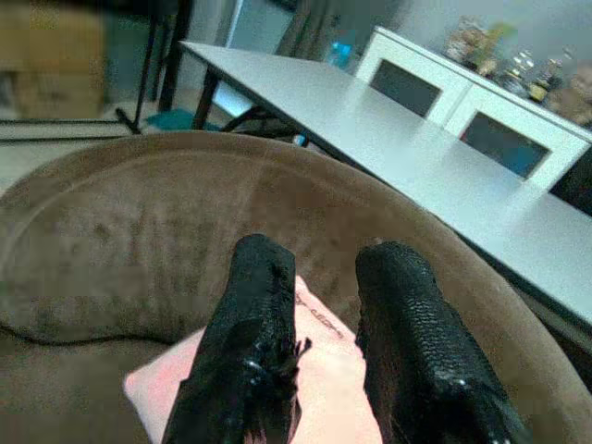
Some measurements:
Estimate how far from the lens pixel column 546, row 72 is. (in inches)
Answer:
around 46.7 in
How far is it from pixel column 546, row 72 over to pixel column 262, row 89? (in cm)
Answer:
around 99.0 cm
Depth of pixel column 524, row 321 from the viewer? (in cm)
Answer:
around 46.1 cm
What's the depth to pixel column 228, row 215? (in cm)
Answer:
around 53.7 cm
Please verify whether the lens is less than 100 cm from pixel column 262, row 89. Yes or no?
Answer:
yes
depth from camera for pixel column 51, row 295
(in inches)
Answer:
around 19.4 in
